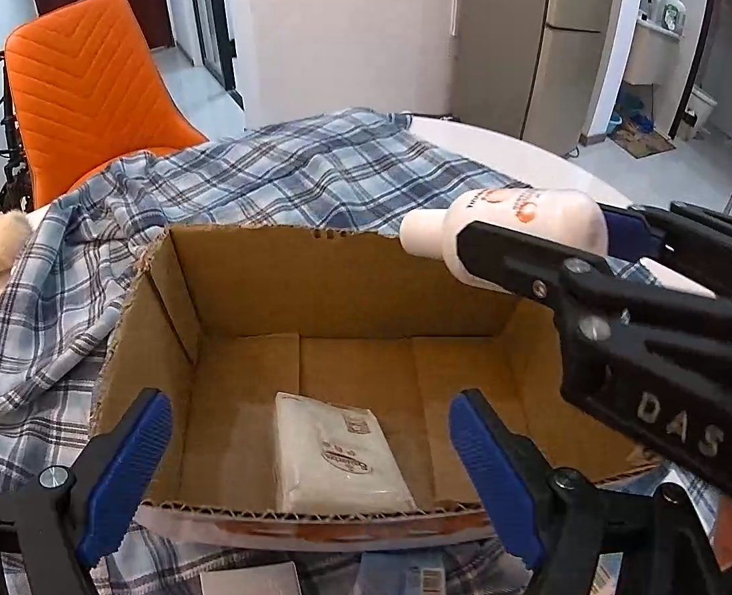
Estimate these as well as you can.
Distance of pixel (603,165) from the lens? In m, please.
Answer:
1.89 m
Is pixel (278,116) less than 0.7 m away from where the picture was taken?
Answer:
no
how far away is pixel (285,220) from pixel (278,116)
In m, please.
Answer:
1.38 m
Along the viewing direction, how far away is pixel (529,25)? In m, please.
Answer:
1.25 m
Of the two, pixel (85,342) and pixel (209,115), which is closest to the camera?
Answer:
pixel (85,342)
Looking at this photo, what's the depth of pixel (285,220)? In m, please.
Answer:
0.33 m
